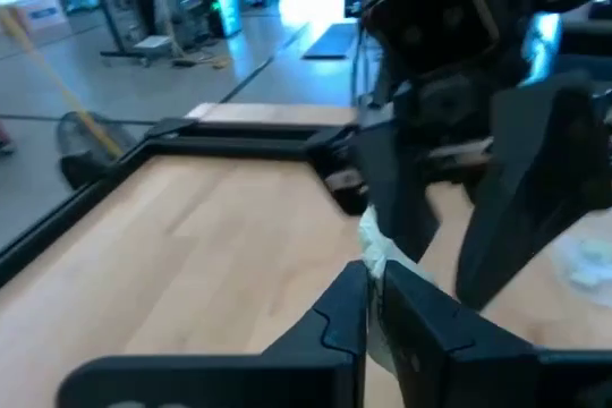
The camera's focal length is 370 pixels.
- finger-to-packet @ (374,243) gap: 1.7 centimeters
